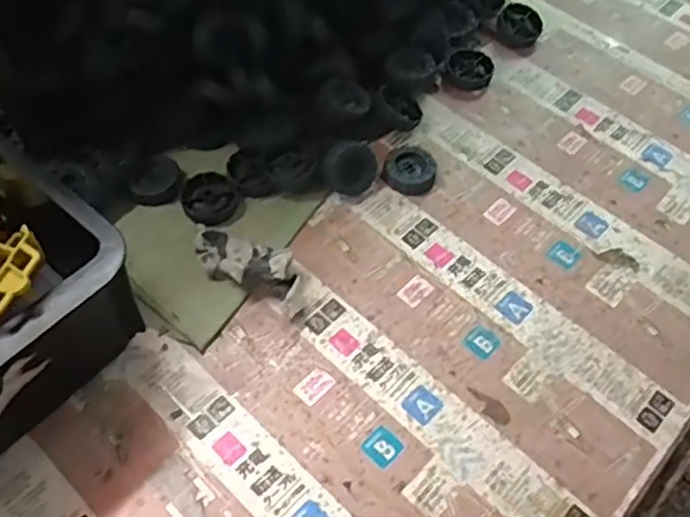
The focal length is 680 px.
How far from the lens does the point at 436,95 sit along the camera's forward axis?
55.4 cm

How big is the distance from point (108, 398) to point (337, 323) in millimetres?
145

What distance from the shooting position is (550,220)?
19.25 inches

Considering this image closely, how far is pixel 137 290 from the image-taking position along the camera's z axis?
0.444 meters

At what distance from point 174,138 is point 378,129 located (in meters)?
0.152

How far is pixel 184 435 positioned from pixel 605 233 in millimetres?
315

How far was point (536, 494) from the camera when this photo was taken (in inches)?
15.11

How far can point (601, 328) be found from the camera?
17.47 inches

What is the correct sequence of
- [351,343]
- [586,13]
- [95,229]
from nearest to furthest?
[95,229]
[351,343]
[586,13]

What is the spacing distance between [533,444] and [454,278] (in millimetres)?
121

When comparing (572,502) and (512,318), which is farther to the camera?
(512,318)

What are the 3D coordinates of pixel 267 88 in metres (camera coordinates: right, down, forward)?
(-0.058, -0.129, 0.518)

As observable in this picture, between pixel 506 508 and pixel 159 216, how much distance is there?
0.955ft

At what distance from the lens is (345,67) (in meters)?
0.522

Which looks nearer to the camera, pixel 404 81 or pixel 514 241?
pixel 514 241

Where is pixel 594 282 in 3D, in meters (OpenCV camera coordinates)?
(0.171, 0.016, 0.462)

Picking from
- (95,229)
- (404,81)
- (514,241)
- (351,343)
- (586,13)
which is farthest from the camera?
(586,13)

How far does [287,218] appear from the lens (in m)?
0.484

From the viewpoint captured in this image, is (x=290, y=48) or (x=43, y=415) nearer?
(x=43, y=415)

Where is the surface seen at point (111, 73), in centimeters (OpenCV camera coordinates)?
(-16.1, -12.8, 47.4)

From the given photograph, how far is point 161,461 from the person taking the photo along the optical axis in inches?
15.34

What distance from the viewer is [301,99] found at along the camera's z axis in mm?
517

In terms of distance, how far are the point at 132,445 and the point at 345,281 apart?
0.166 m
